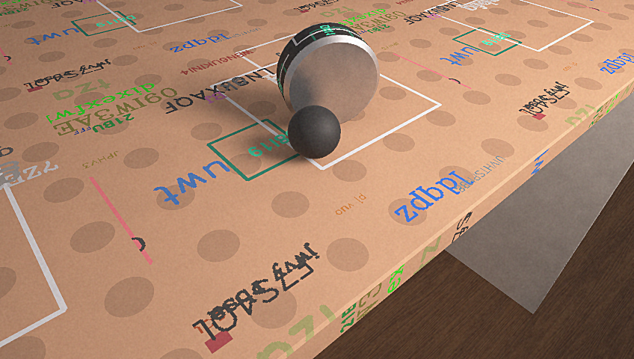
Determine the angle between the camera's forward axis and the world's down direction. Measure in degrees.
49°
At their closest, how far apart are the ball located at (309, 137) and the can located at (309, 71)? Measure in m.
0.009 metres
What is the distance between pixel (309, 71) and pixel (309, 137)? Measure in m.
0.058 metres
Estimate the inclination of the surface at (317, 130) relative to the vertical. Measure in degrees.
38°
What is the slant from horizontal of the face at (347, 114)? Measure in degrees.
90°
